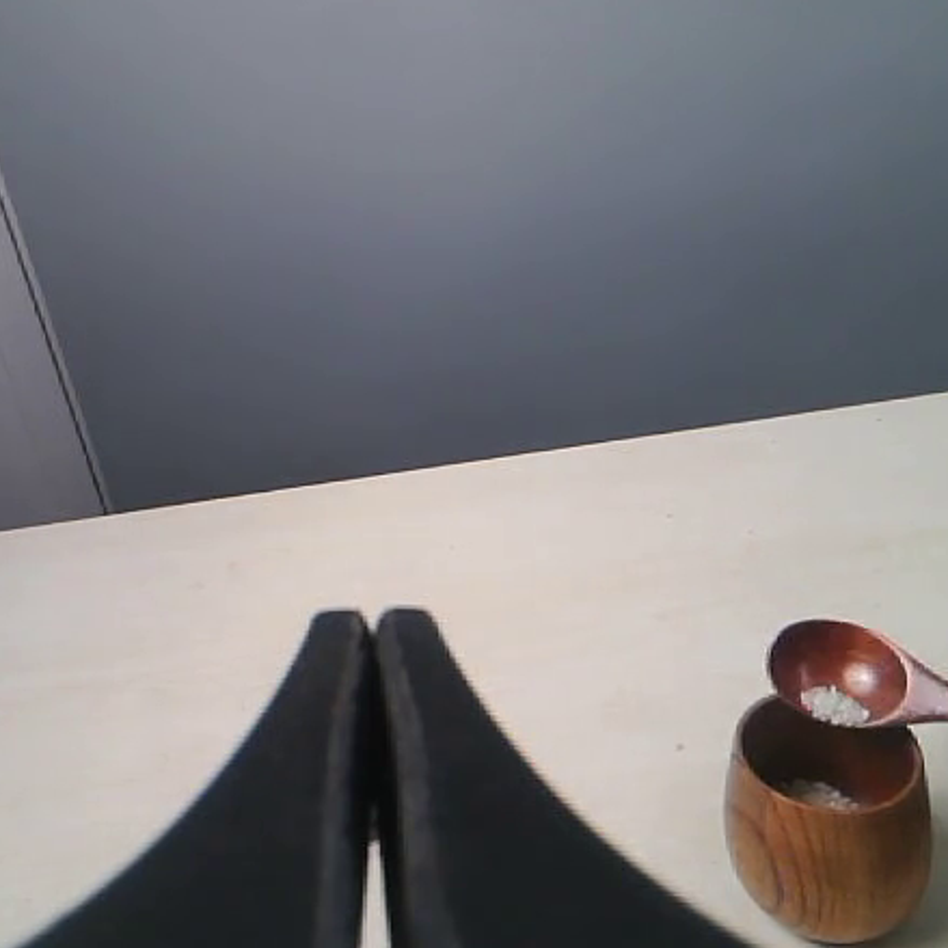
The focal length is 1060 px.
From the jaws, how far left or right is the dark wooden cup seen at (828, 828)? In cm, please. Leave out the unit. Count right as positive.
+16.5
What's the camera depth reading for the dark wooden cup seen at (828, 828)? In cm, please. Leave out the unit.
38.1
Going by the picture from the wrist, should the gripper shift up or shift down to point at the dark wooden cup seen at (828, 828)?
down
